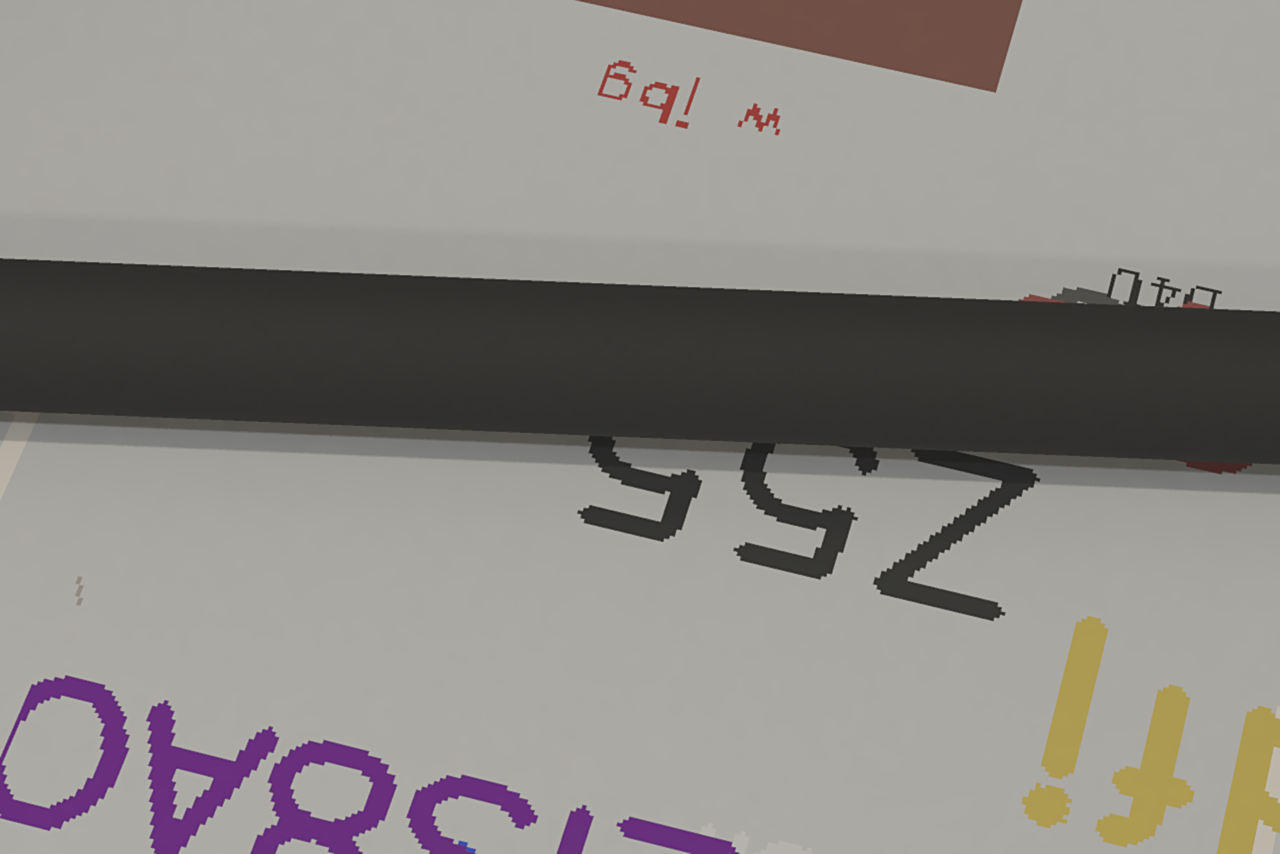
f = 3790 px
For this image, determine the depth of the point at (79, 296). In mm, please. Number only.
601
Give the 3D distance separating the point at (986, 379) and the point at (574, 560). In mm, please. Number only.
71
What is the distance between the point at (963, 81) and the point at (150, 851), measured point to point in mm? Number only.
202
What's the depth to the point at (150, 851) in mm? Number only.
573
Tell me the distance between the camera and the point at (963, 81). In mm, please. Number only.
664
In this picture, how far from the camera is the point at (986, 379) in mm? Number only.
598
